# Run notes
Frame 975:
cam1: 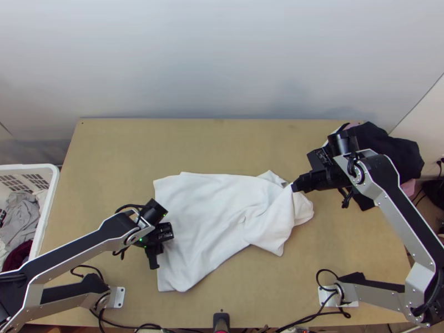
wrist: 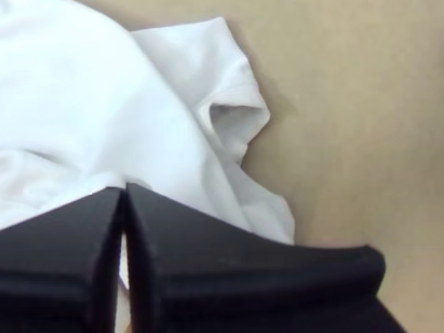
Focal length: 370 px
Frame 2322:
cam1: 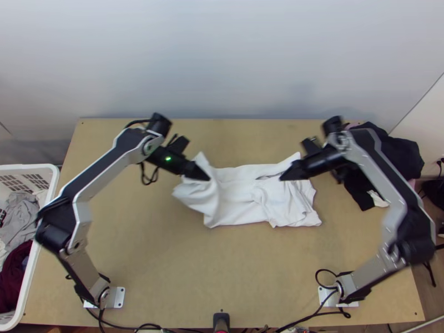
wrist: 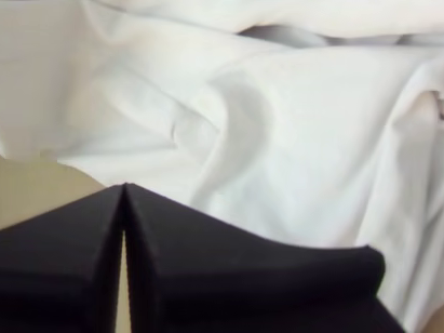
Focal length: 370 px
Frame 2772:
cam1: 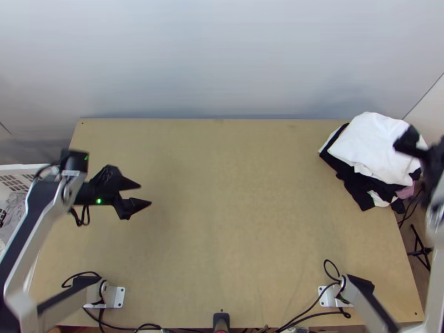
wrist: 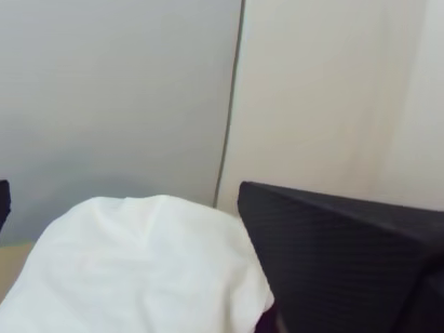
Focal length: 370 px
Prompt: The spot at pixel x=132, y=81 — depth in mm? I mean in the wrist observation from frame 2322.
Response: around 268 millimeters

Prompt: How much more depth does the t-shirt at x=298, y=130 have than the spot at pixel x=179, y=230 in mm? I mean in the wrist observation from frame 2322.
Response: around 148 millimeters

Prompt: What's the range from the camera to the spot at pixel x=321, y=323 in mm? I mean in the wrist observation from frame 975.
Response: around 45 millimeters

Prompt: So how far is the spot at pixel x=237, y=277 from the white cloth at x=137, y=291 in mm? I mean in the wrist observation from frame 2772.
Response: around 87 millimeters

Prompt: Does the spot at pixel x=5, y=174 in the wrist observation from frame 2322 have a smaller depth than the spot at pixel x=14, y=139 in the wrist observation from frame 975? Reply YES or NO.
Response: NO

